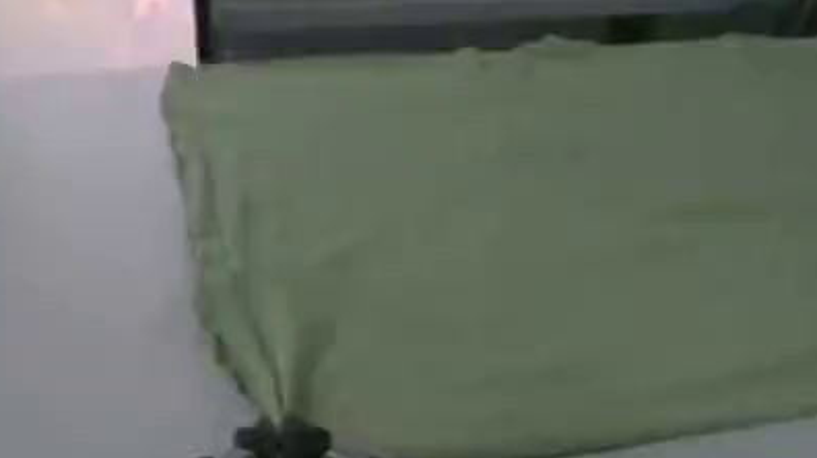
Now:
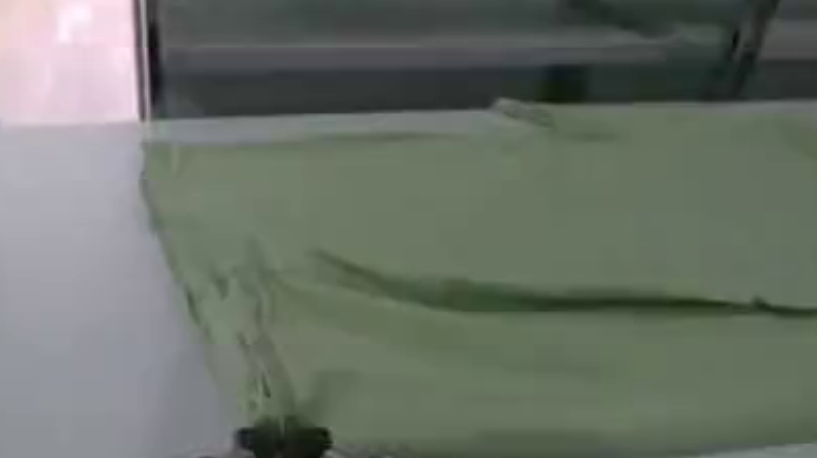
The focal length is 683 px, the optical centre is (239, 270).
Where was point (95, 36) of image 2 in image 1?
[159, 1]
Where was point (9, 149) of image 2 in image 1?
[56, 91]
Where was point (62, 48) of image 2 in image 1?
[128, 14]
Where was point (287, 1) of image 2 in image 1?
out of view
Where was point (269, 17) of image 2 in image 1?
out of view
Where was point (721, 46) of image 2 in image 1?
out of view
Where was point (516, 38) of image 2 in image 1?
out of view
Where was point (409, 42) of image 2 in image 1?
out of view
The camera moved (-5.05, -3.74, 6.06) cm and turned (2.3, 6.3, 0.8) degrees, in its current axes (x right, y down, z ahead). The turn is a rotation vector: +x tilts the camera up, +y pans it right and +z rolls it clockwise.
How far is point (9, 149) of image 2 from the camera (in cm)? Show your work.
Match in image 1: (56, 91)
Lens distortion: small
Without the rotation = (56, 91) rotated by (-2.3, -6.3, -0.8) degrees = (-27, 117)
Shift in x = -27 − 9 = -36 px
Pixels from centre = -27 − 239 = -266 px
Depth = (focal length × move right − pixels from centre × move ahead) / shift = (683 × (-5.05) − (-266) × 6.06) / (-36) = (-3449.15 − (-1611.96)) / (-36) = -1837.19 / (-36) = 51.0 cm
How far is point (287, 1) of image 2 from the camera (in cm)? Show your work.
Match in image 1: out of view, so can't triangulate
Estimated depth ≈ 135.9 cm
